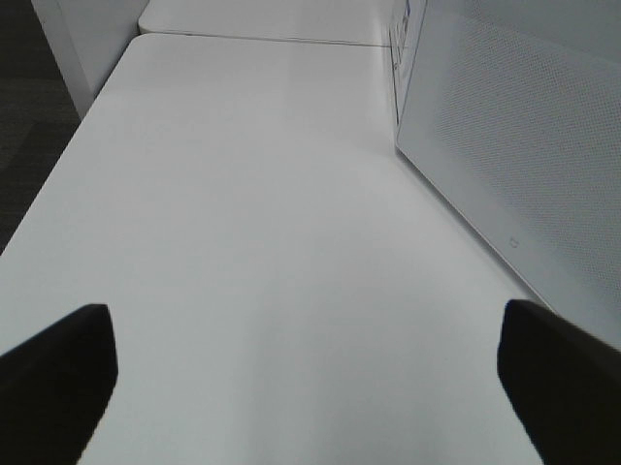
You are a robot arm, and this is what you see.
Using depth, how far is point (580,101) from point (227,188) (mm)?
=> Approx. 313 mm.
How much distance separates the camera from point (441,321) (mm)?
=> Approx. 388 mm.
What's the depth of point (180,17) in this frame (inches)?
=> Approx. 28.0 in.
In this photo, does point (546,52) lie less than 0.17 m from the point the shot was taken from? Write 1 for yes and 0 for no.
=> 0
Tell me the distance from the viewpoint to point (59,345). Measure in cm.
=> Approx. 9.5 cm.
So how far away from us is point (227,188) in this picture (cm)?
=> Approx. 48.2 cm.
